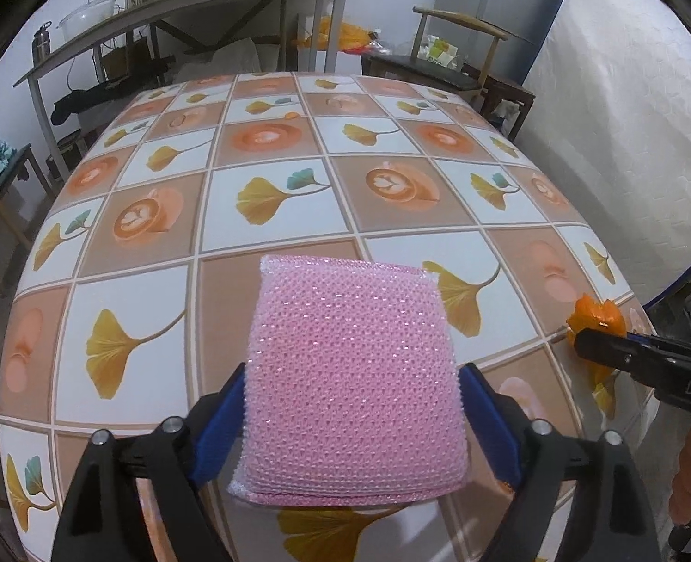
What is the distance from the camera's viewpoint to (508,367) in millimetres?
140

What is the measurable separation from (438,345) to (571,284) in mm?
174

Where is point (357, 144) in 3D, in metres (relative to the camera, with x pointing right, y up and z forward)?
(0.010, 0.131, 0.252)

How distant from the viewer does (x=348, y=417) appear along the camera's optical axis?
0.093m

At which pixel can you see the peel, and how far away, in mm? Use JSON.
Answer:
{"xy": [596, 318], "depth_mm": 113}

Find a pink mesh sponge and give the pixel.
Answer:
[353, 376]

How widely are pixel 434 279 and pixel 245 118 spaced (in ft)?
0.938

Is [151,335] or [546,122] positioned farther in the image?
[546,122]

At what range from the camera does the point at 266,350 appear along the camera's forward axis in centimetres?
10.5

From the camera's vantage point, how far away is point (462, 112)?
372mm

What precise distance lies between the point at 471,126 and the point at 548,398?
0.370 m

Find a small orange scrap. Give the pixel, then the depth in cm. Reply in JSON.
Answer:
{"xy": [290, 114], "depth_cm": 28.4}

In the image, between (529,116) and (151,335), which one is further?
(529,116)

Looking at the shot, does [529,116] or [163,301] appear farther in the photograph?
[529,116]

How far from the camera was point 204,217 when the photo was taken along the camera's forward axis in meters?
0.178

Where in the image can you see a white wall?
[631,121]

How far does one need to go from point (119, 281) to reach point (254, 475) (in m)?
0.150

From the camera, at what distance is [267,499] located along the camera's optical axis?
0.080 m

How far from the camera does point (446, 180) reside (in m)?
0.237

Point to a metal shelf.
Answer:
(182, 4)

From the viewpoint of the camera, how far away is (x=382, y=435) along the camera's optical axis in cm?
9.0

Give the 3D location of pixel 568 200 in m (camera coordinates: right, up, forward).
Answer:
(0.289, 0.109, 0.277)

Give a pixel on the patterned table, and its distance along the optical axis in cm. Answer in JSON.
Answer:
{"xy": [270, 205], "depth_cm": 19.0}
